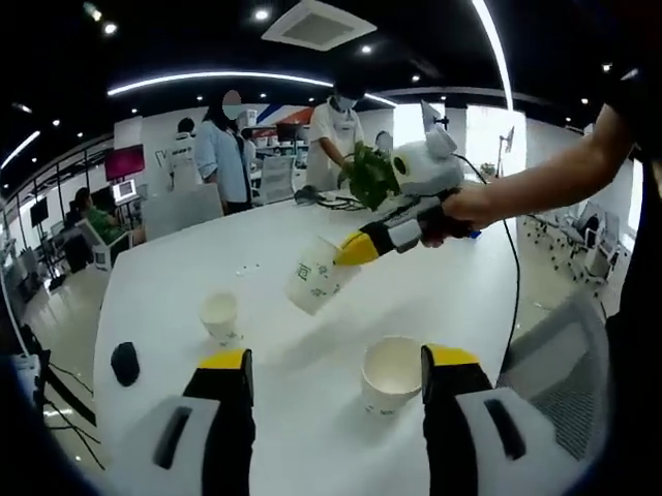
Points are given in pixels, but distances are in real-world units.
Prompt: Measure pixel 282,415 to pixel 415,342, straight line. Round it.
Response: ~0.2 meters.

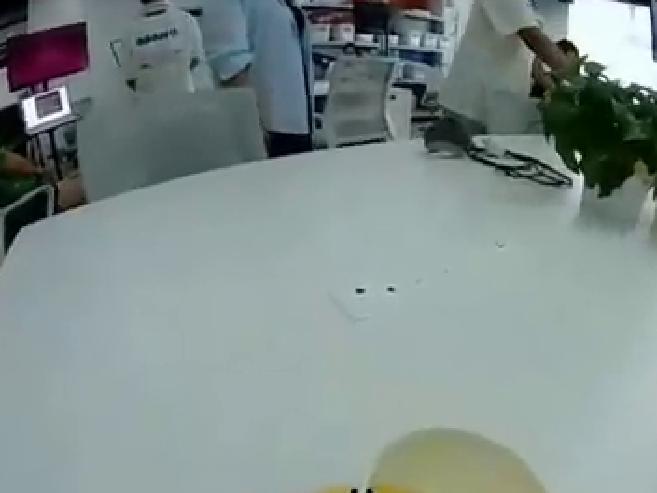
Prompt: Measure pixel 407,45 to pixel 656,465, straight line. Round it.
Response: ~5.6 meters.

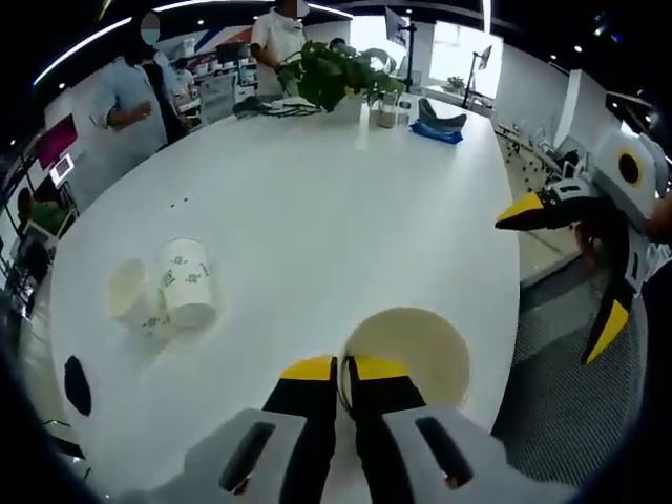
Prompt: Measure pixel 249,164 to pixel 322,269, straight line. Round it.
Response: ~0.3 meters.

